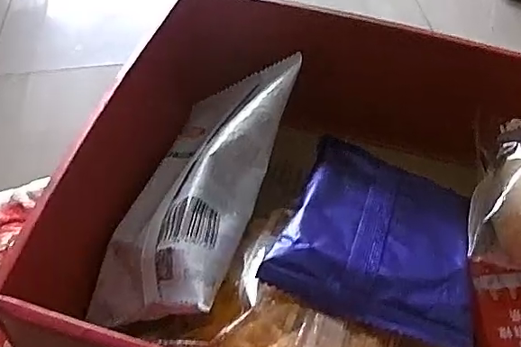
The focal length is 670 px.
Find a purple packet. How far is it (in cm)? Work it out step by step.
Position in the image: (374, 241)
Opposite edges: (296, 209), (469, 289)
Apparent span = sqrt((469 - 296)^2 + (289 - 209)^2) = 191 px
Real span: about 7.1 cm
Depth = focal length * real span / apparent span = 670 * 7.1 / 191 = 24.9 cm
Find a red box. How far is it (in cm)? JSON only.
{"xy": [374, 83], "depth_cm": 30.9}
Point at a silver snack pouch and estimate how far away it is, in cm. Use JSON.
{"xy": [174, 246], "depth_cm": 23.5}
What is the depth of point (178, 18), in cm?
29.3
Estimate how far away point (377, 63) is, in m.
0.300
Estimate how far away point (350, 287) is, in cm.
23.0
